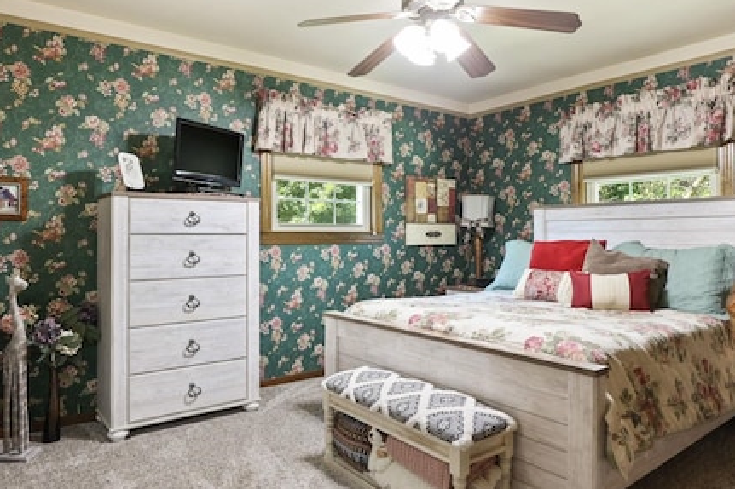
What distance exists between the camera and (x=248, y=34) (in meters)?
3.34

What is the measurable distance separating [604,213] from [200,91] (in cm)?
314

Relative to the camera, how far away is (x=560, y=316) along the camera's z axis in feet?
8.70

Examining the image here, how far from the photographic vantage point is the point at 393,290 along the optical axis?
15.0ft

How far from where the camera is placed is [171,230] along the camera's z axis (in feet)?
9.58

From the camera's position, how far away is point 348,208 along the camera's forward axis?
4.42 m

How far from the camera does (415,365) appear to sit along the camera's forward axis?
2.53m

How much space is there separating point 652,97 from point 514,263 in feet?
5.18

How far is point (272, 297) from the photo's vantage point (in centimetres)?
382

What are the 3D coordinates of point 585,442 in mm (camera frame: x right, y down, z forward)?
(745, 676, 1781)

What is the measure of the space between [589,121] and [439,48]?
7.32ft

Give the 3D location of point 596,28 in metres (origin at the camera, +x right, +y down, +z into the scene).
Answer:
(1.47, -1.40, 3.28)

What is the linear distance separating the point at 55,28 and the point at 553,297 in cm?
345

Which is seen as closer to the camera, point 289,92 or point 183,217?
point 183,217

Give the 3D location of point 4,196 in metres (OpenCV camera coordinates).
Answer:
(-2.06, -0.27, 2.79)

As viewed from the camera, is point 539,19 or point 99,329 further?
point 99,329

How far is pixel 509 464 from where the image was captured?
1.99 metres

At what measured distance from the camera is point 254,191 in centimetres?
377

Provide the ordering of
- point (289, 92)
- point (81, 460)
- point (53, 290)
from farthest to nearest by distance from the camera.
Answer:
point (289, 92) → point (53, 290) → point (81, 460)

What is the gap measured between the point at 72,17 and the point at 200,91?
0.86 meters

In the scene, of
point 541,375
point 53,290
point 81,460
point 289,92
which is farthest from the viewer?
point 289,92

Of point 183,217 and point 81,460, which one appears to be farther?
point 183,217

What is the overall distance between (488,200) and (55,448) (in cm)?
379
